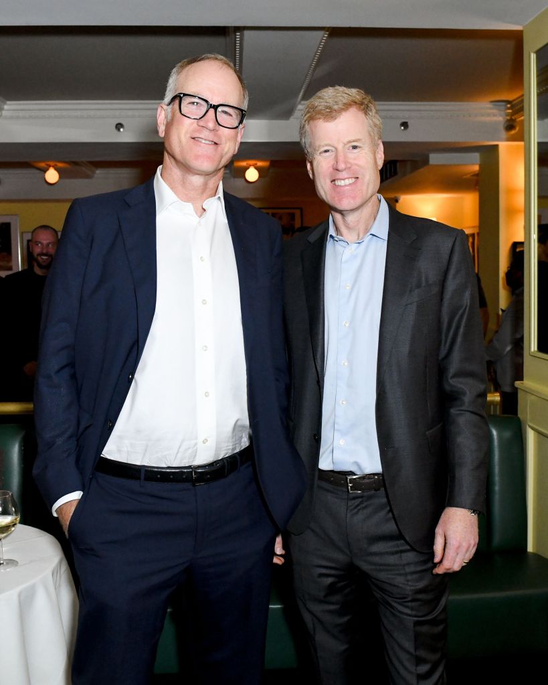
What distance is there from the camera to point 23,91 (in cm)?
585

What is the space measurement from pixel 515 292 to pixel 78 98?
4.22m

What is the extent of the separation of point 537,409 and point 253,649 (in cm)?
174

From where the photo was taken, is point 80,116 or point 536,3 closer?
point 536,3

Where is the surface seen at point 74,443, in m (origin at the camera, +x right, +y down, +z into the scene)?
(-0.48, 0.24, 1.61)

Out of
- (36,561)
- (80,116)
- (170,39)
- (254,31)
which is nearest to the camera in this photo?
(36,561)

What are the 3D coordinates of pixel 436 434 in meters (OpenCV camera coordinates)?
(0.43, 0.24, 1.76)

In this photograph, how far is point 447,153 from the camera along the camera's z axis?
7.66 m

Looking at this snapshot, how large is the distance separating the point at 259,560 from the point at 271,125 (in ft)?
17.2

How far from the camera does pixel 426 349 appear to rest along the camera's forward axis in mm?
1719

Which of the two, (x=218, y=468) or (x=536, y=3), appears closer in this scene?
(x=218, y=468)

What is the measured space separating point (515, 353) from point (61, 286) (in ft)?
12.7

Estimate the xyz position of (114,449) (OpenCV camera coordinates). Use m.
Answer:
(-0.39, 0.26, 1.64)

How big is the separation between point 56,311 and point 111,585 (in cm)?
67

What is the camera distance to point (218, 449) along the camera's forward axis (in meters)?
1.68

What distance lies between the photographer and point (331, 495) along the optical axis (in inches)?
69.4

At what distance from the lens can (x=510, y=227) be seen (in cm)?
683

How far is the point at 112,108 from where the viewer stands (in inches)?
248

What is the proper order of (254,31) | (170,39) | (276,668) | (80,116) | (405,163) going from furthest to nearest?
(405,163) → (80,116) → (170,39) → (254,31) → (276,668)

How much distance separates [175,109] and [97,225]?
0.37 metres

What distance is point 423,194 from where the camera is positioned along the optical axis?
11.5 meters

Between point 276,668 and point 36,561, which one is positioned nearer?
point 36,561

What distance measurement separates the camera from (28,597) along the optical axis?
1.82 metres
